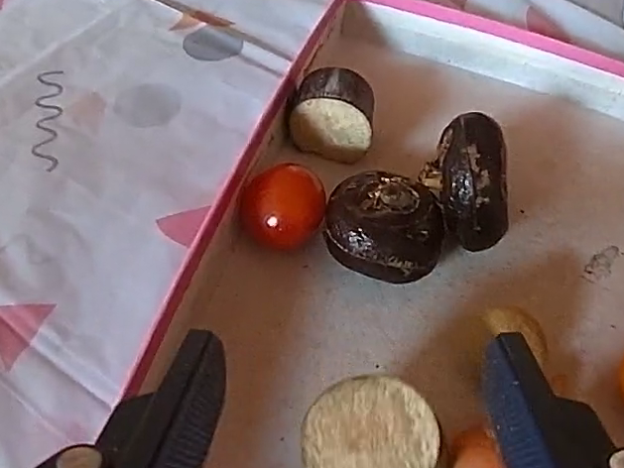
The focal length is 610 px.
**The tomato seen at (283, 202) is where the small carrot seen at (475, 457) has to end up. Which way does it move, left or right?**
Left.

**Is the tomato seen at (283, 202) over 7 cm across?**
Nope.

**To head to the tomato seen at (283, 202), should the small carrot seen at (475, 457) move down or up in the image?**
Up.

